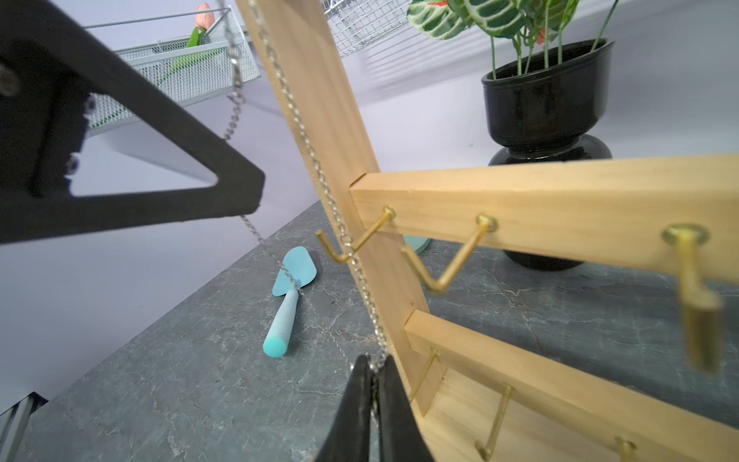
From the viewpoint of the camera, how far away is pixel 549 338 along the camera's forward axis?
21.4 centimetres

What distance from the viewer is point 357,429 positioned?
64mm

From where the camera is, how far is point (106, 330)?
0.47 m

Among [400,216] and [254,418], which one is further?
[254,418]

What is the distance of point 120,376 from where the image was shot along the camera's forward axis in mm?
376

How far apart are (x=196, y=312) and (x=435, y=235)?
49.8 centimetres

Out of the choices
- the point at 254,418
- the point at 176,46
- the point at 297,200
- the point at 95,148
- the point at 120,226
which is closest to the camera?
the point at 120,226

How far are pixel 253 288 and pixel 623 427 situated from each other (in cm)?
45.9

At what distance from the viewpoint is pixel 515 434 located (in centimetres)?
16.3

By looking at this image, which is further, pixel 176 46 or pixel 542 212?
pixel 176 46

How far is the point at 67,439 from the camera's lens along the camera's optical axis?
0.32m

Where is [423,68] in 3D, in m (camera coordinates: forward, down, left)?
(0.494, -0.278, -0.100)

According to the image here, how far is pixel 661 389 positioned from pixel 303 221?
0.57 m

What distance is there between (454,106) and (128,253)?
2.154 ft

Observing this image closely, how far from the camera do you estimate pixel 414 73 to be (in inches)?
20.07

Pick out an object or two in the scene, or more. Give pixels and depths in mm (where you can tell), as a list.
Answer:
- hook (341, 259)
- necklace (314, 159)
- stand (540, 200): 71 mm

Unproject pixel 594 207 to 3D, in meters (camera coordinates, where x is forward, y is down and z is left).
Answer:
(0.065, -0.004, -0.056)

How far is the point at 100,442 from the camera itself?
292 mm
